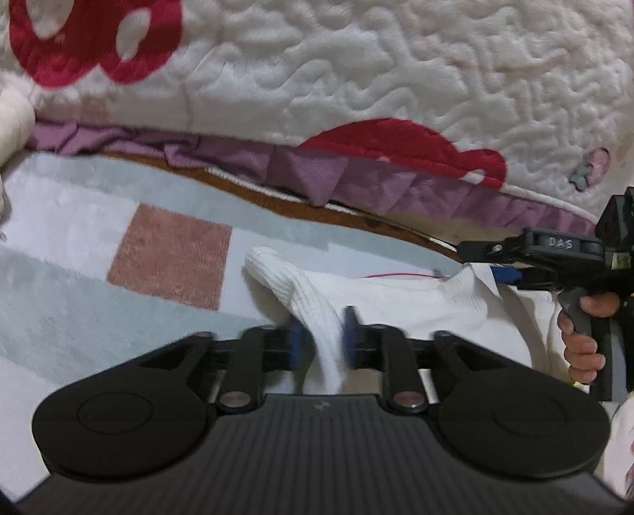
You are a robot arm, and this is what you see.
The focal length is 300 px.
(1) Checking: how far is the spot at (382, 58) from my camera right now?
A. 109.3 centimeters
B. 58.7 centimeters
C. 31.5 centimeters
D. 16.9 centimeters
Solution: D.
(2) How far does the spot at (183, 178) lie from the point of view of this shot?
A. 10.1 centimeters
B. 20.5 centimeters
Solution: B.
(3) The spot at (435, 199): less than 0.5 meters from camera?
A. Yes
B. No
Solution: A.
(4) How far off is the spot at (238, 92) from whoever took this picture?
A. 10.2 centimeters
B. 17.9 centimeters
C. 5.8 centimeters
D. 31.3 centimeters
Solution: B.
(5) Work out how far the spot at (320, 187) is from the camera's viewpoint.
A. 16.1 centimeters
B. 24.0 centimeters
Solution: B.
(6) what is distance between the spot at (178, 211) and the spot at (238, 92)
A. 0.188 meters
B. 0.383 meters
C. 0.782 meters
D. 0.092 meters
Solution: D.
